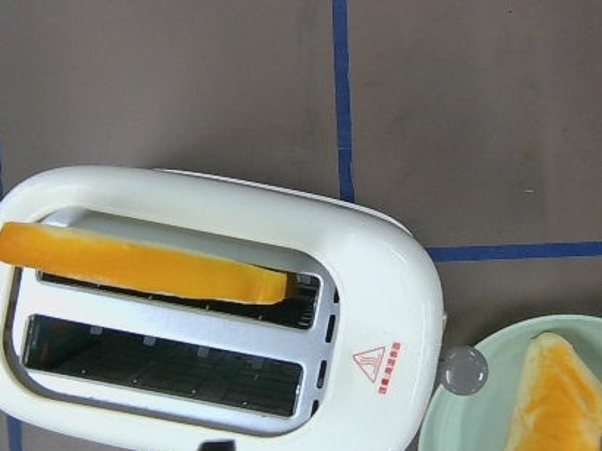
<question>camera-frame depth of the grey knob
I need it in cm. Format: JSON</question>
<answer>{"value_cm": 33.6}</answer>
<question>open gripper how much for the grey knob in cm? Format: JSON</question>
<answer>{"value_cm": 2.5}</answer>
